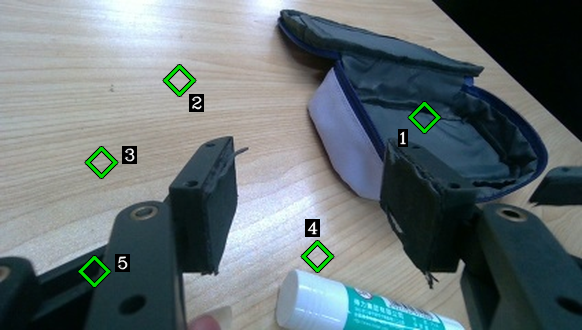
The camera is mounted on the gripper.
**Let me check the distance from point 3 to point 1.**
27.2 cm

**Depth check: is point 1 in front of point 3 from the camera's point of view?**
no

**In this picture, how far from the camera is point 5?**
6.8 cm

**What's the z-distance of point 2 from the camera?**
20.5 cm

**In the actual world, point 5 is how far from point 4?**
12.2 cm

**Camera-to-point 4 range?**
17.0 cm

